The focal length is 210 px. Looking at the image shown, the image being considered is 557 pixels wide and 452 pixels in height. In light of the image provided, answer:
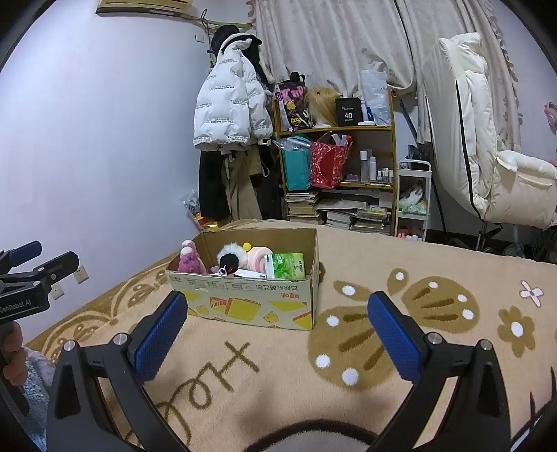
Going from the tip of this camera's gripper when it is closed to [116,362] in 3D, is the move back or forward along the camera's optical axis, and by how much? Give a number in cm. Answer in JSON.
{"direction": "back", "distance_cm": 8.1}

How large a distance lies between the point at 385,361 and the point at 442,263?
0.31m

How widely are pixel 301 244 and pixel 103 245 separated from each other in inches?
47.19

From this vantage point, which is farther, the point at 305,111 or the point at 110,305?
the point at 305,111

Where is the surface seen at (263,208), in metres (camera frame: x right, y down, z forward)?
(-0.095, -0.147, 1.421)

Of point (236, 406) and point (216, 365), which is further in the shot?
point (216, 365)

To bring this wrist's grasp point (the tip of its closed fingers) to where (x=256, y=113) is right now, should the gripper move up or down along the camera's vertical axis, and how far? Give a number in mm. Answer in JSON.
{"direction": "up", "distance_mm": 682}

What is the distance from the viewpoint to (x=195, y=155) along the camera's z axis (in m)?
1.39

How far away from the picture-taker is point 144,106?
3.293 feet

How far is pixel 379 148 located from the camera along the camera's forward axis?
46.25 inches

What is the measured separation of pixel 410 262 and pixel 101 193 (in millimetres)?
1428

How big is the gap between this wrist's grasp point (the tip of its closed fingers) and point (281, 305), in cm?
18.3

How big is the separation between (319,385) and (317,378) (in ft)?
0.04

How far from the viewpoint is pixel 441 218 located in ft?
3.69

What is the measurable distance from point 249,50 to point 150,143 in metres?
0.89

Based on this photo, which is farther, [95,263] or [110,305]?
[95,263]

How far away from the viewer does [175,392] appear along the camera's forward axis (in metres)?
0.22

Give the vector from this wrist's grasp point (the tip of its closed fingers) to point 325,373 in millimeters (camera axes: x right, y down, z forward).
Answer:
(64, 159, 111)

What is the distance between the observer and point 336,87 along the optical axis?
110.3cm

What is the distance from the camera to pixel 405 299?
330 millimetres

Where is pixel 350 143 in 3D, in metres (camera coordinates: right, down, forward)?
(0.390, -0.472, 1.048)

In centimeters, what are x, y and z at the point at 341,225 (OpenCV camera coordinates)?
(38.7, -2.7, 127.9)

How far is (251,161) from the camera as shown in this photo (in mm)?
1317

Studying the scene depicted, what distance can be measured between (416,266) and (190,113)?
1.59 metres

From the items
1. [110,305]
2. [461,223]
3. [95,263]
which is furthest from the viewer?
[461,223]

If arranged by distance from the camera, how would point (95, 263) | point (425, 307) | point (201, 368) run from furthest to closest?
1. point (95, 263)
2. point (425, 307)
3. point (201, 368)

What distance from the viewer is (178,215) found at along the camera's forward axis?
1.36 m
